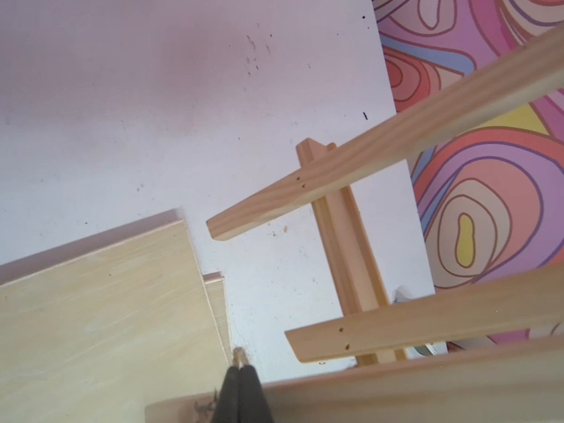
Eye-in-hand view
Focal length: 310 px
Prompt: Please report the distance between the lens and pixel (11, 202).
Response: 0.214 meters

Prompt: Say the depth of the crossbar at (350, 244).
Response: 0.161 meters

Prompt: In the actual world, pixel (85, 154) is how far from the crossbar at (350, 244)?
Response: 0.235 meters

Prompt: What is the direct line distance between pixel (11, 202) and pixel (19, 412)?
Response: 0.144 meters

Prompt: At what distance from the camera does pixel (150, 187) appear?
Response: 0.287 meters

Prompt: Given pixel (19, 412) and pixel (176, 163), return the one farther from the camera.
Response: Pixel (176, 163)

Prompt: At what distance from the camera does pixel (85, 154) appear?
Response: 0.252 meters

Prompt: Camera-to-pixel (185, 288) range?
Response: 0.284 meters

